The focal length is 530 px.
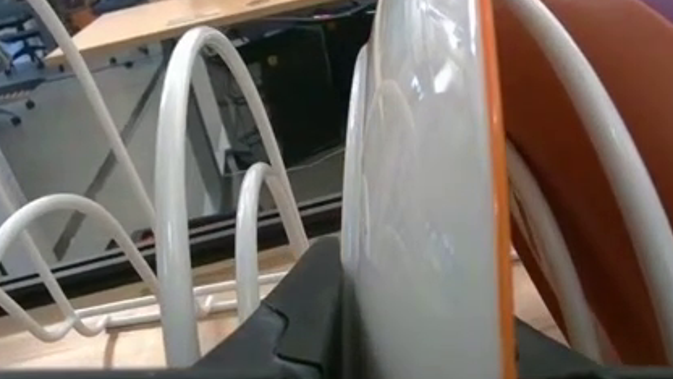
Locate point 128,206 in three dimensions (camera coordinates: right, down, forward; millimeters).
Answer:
(-919, 75, 2284)

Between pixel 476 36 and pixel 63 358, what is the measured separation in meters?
0.33

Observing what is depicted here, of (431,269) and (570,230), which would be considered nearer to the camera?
(431,269)

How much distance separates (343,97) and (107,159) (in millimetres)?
1370

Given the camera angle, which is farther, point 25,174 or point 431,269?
point 25,174

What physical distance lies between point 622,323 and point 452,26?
7.1 centimetres

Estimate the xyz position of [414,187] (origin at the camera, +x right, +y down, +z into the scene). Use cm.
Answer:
(1.0, 0.0, 6.8)

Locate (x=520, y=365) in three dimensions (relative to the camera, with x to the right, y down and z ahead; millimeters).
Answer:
(20, 20, 60)

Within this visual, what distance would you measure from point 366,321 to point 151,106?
367.5 cm

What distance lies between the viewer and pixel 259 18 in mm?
1538

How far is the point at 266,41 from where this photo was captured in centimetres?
207.0

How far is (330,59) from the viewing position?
2.30m

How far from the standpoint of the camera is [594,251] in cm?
10.4

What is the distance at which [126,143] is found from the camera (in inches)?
117.04

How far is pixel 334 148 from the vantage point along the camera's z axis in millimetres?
2386

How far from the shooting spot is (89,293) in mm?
364

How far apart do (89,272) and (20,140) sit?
359.9 cm

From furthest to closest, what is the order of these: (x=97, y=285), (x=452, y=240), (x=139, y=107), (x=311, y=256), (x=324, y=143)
(x=139, y=107)
(x=324, y=143)
(x=97, y=285)
(x=311, y=256)
(x=452, y=240)

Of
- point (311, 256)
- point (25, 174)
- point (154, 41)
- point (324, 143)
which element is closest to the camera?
point (311, 256)

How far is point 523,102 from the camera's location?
0.359ft

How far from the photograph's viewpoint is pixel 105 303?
35.1cm

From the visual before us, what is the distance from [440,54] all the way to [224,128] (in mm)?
2330
